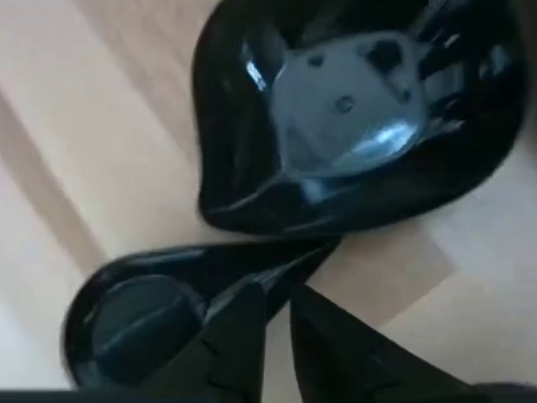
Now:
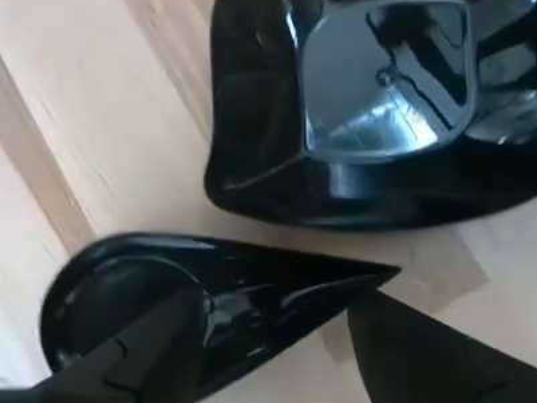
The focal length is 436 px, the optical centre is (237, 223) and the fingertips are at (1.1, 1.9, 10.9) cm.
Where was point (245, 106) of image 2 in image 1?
[226, 142]
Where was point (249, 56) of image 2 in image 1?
[222, 101]
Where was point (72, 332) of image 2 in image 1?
[93, 348]
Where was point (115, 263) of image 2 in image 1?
[121, 287]
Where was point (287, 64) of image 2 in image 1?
[255, 105]
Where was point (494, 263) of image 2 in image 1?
[460, 251]
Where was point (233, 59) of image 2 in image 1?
[210, 105]
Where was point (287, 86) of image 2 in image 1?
[257, 122]
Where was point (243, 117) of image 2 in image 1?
[225, 151]
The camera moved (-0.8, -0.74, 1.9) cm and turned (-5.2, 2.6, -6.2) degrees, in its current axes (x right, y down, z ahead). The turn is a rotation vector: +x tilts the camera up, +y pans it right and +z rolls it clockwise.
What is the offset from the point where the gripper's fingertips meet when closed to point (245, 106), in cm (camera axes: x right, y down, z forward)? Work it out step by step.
In image 1: (226, 142)
Lens distortion: small
Corrected for the turn = (226, 142) rotated by (5.2, -2.6, 6.2) degrees = (217, 98)
Disparity in x = 217 - 245 = -28 px
Pixels from centre = 217 - 237 = -20 px
Depth = (focal length · move right - pixels from centre · move ahead) / disparity = (436 · (-0.8) - (-20) · 1.9) / (-28) = (-348.8 - (-38)) / (-28) = -310.8 / (-28) = 11.1 cm
Right of the camera = (x - centre x) · depth / focal length = (245 - 237) · 11.1 / 436 = 0.2 cm
Down from the camera = (y - centre y) · depth / focal length = (106 - 223) · 11.1 / 436 = -3.0 cm
From the fingertips = (right, down, depth) - fingertips = (0.2, -3.0, 11.1) - (1.1, 1.9, 10.9) = (-0.9, -4.9, 0.2) cm
If I closed now, would that point be between the fingertips? no
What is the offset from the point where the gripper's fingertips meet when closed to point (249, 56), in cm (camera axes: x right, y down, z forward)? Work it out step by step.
In image 1: (222, 101)
Lens distortion: small
Corrected for the turn = (222, 101) rotated by (5.2, -2.6, 6.2) degrees = (217, 55)
Disparity in x = 217 - 249 = -32 px
Pixels from centre = 217 - 237 = -20 px
Depth = (focal length · move right - pixels from centre · move ahead) / disparity = (436 · (-0.8) - (-20) · 1.9) / (-32) = (-348.8 - (-38)) / (-32) = -310.8 / (-32) = 9.7 cm
Right of the camera = (x - centre x) · depth / focal length = (249 - 237) · 9.7 / 436 = 0.3 cm
Down from the camera = (y - centre y) · depth / focal length = (56 - 223) · 9.7 / 436 = -3.7 cm
From the fingertips = (right, down, depth) - fingertips = (0.3, -3.7, 9.7) - (1.1, 1.9, 10.9) = (-0.8, -5.6, -1.2) cm
If I closed now, would that point be between the fingertips? no
